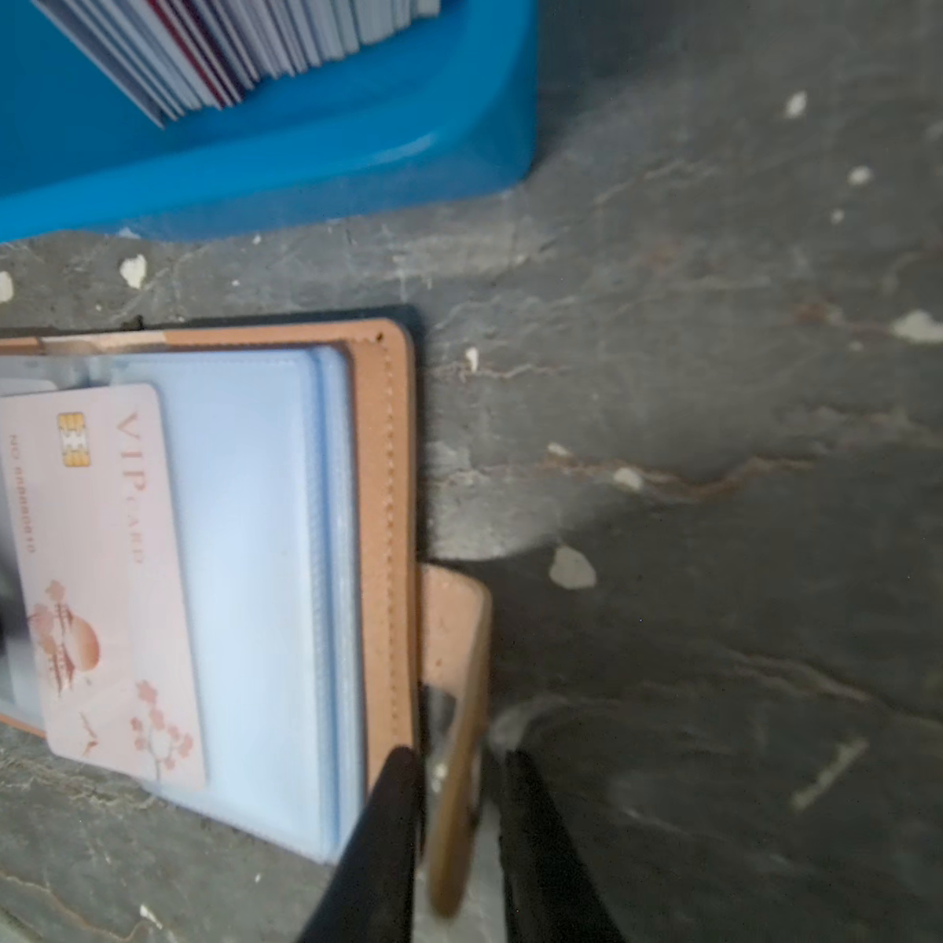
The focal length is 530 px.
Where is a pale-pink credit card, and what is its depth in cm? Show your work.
Position in the image: (97, 572)
Opposite edges: (75, 389), (122, 773)
Apparent size = √((122 - 75)² + (773 - 389)²) = 387 px
Real size ≈ 8.5 cm
Depth = focal length × real size / apparent size = 530 × 8.5 / 387 = 11.6 cm
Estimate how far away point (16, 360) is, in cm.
12.7
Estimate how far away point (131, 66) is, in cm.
8.7
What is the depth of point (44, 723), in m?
0.139
